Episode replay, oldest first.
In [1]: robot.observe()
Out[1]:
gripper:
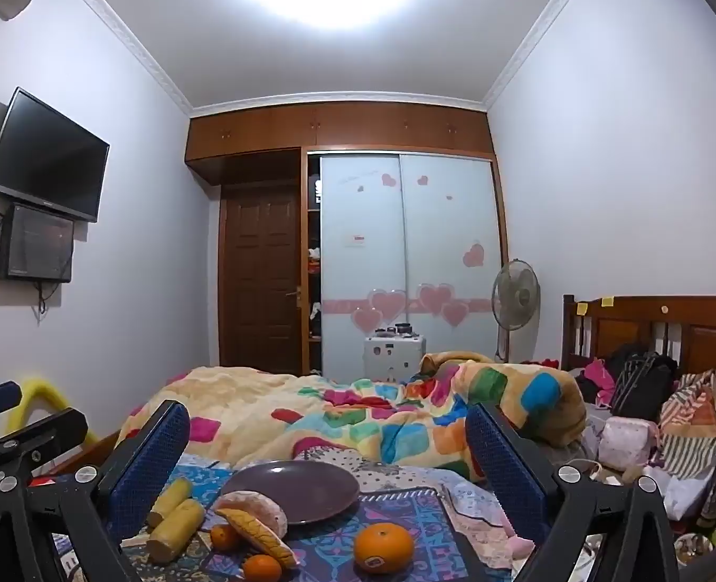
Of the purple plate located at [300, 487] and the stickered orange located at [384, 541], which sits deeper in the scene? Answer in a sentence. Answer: It's the purple plate.
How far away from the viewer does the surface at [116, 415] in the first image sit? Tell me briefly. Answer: 1.366 metres from the camera.
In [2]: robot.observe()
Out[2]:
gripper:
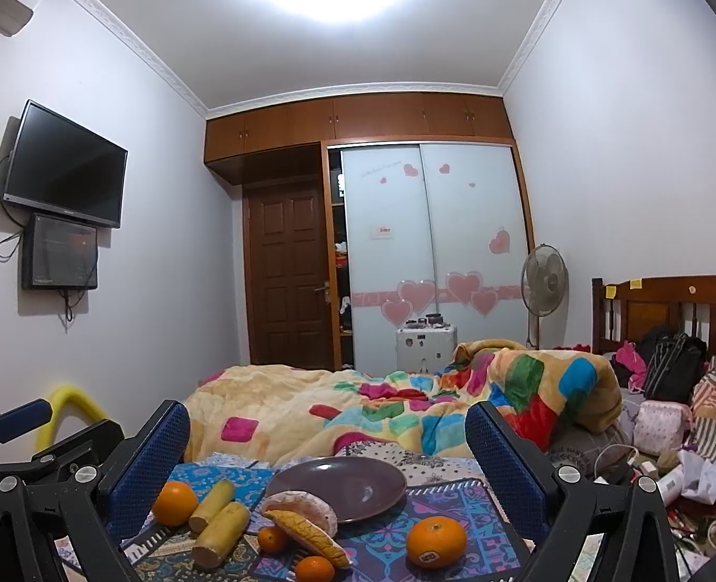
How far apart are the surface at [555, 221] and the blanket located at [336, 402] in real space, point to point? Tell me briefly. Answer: About 1.876 metres apart.
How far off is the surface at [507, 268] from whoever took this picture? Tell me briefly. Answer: 2.254 metres from the camera.
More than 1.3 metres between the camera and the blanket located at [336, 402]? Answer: nope
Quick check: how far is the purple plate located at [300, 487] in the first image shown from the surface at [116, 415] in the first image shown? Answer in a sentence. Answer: The distance is about 1.626 metres.
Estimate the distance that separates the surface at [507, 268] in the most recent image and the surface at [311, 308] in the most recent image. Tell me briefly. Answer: roughly 1.711 metres
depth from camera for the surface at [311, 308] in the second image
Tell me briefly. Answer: 2.940 metres or so.
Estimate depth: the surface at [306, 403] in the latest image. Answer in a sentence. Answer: Its depth is about 0.873 metres.
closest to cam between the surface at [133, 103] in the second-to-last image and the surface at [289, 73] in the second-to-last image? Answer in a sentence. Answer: The surface at [133, 103] in the second-to-last image is nearer the lens.
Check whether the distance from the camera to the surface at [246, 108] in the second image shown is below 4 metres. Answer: yep
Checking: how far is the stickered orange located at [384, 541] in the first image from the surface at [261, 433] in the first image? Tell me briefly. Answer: roughly 0.542 metres
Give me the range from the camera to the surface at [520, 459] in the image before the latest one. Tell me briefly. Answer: 0.076 metres, roughly.
